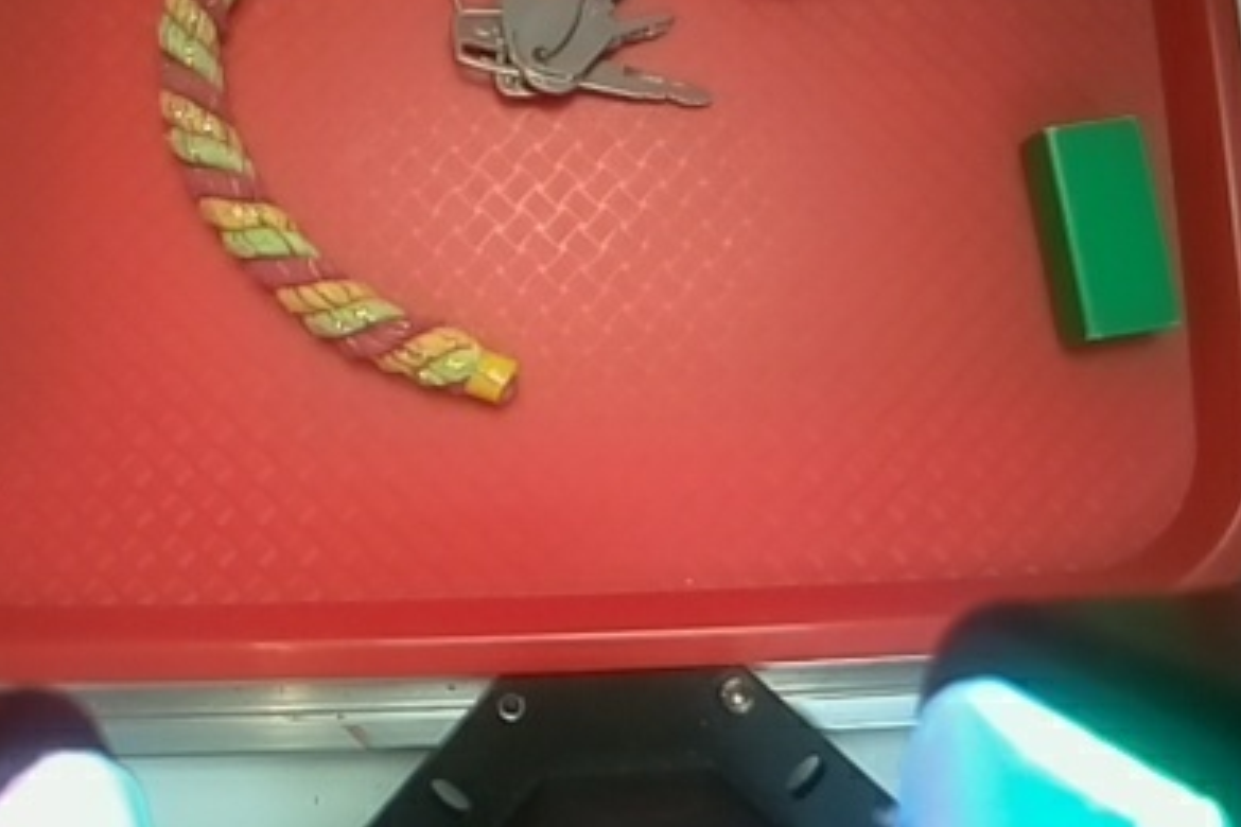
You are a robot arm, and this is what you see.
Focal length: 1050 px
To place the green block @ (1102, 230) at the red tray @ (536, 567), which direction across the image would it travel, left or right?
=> Left.
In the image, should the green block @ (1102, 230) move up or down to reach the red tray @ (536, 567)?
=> Down.
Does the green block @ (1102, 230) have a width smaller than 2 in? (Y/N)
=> Y.
